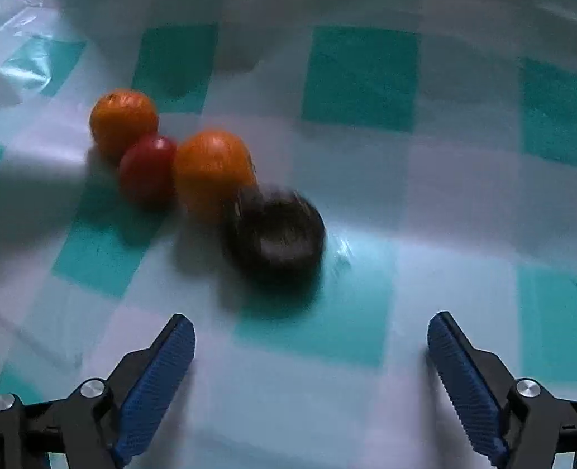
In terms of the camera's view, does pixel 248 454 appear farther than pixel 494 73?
No

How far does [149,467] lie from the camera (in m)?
0.096

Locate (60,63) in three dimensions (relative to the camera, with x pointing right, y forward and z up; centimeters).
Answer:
(-16.7, 18.3, 12.0)

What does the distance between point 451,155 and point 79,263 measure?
194mm

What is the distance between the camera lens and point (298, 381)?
0.115m

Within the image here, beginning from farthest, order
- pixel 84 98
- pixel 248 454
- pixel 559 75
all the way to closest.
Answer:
pixel 84 98
pixel 559 75
pixel 248 454

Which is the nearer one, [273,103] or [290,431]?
[290,431]

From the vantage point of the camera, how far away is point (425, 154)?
0.151 m

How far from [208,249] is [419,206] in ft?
0.323

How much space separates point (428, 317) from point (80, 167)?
187 millimetres

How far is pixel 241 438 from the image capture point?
10.3cm

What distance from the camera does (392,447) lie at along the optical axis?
9.6 centimetres

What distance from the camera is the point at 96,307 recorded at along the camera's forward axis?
13.8 centimetres

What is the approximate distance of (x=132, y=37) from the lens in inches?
7.20

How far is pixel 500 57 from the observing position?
0.137 metres

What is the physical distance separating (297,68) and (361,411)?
161mm

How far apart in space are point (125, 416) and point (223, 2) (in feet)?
0.667

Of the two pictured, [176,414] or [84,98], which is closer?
[176,414]

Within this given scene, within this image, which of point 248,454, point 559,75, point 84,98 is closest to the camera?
point 248,454

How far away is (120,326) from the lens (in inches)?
5.21

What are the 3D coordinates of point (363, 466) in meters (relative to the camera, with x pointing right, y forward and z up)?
(0.024, 0.093, -0.078)

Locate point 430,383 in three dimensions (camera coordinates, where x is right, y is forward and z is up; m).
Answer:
(0.051, 0.108, -0.054)

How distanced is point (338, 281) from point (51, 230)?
0.516ft
